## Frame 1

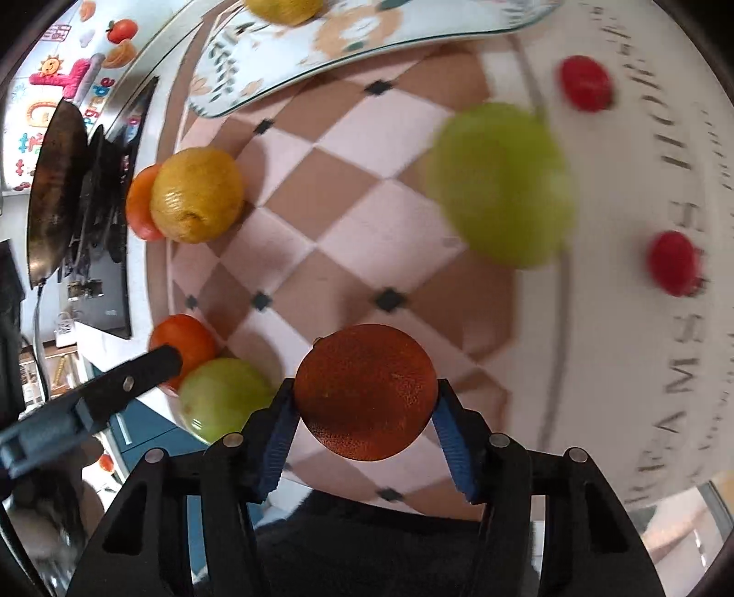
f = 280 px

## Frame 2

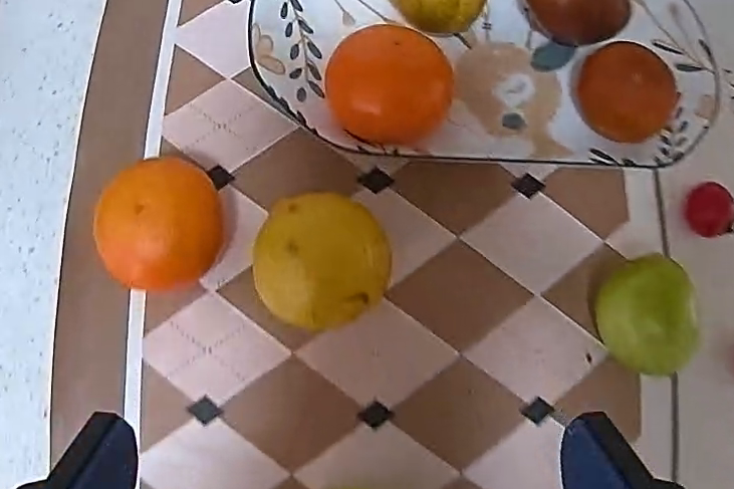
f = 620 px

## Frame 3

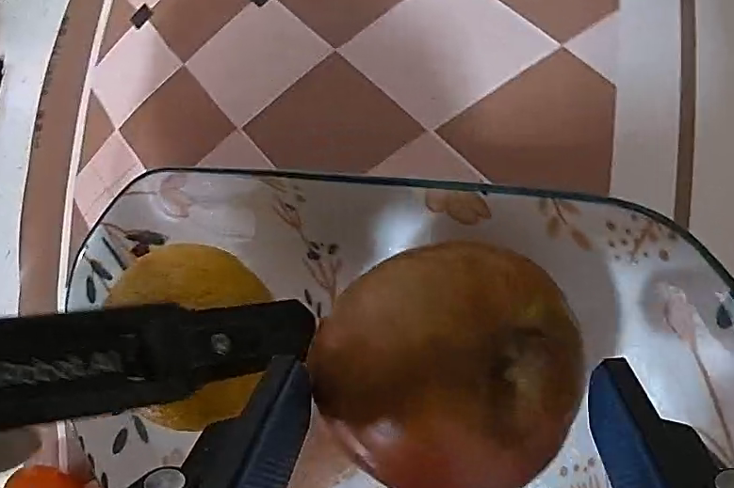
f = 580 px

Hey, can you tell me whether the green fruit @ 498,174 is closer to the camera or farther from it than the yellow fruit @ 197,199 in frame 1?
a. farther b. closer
b
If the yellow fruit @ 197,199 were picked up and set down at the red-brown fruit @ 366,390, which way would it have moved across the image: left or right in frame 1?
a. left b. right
b
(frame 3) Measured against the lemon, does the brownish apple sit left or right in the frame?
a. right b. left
a
